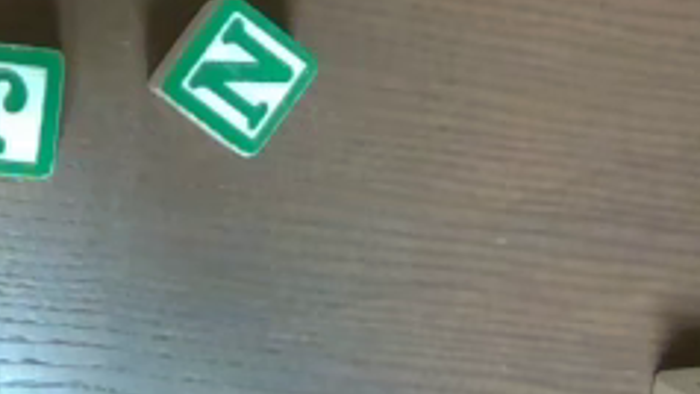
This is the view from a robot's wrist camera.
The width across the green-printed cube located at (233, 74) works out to 3 cm.
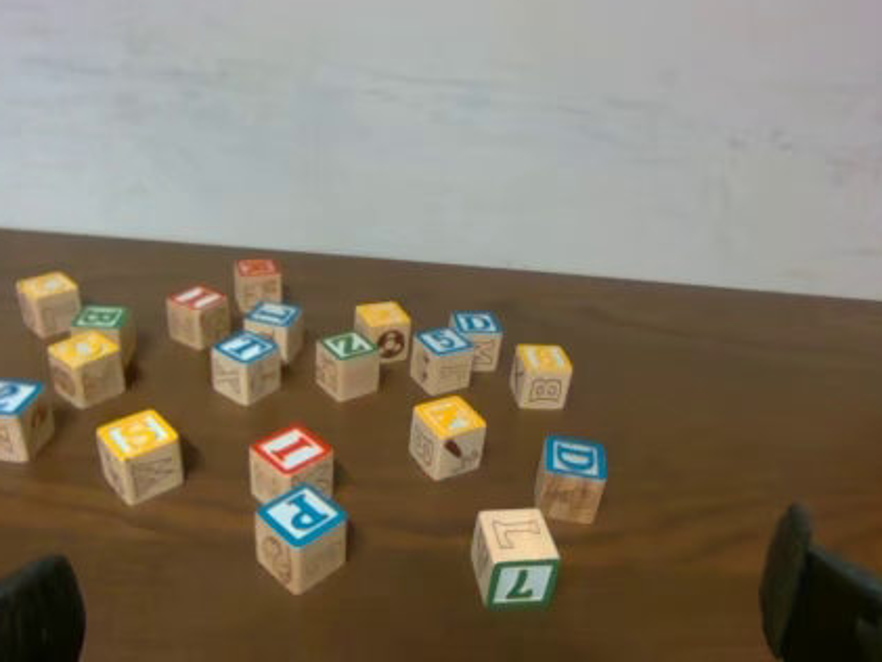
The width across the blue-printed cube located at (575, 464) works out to 3 cm.
